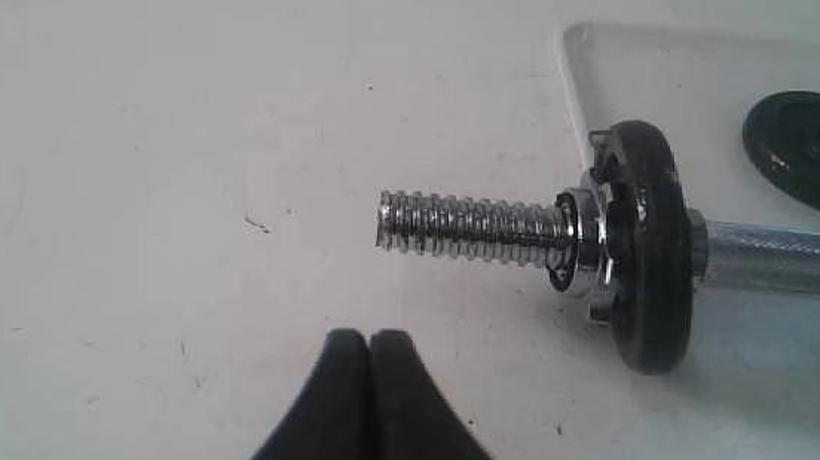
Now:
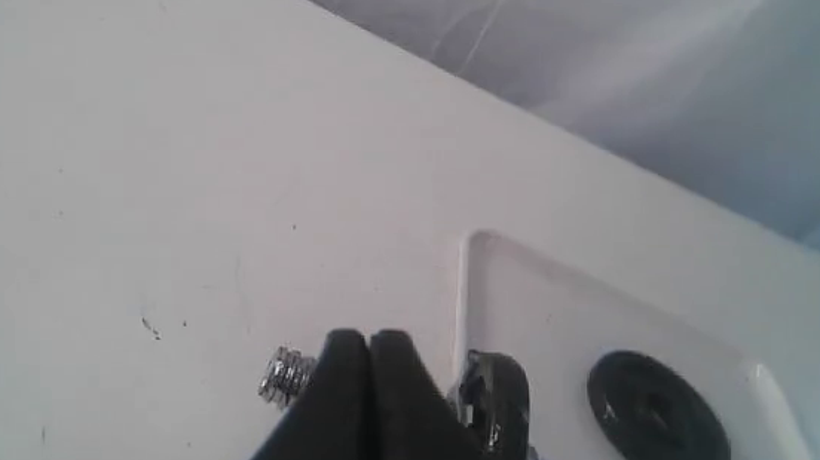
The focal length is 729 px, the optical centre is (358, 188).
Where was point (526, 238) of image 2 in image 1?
[627, 17]
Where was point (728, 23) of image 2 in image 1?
out of view
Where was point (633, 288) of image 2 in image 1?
[767, 28]
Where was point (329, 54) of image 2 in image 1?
out of view
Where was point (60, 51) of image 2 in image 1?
[83, 0]
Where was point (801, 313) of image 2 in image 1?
out of view
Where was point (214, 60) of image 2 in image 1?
out of view
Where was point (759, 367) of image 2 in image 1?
out of view
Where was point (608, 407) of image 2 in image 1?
[771, 155]
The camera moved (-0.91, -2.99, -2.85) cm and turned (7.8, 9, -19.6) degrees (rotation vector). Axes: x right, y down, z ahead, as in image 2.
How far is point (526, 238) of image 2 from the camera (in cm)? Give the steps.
Same point in image 1: (627, 17)
Lens distortion: small
With the camera's turn undone = (627, 17) rotated by (-7.8, -9, 19.6) degrees = (524, 198)
Shift in y = 198 - 238 = -40 px
Pixels from centre = 198 - 188 = 10 px
Depth = (focal length * move down - pixels from centre * move ahead) / shift = (729 * (-2.99) - 10 * (-2.85)) / (-40) = (-2179.71 - (-28.5)) / (-40) = -2151.21 / (-40) = 53.8 cm
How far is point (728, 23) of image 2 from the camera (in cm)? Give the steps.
Same point in image 1: out of view, so can't triangulate
Depth ≈ 70.2 cm
